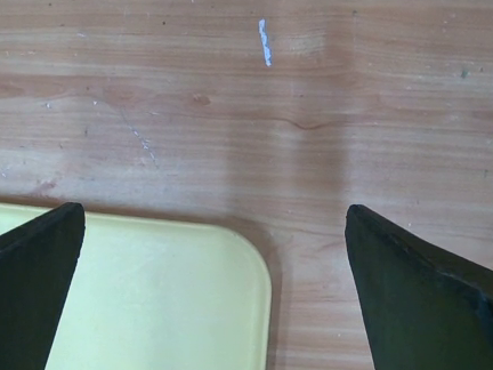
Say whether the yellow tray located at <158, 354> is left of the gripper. yes
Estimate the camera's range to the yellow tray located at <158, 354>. roughly 258 mm
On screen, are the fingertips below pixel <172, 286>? no
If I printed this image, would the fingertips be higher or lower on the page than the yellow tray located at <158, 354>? higher
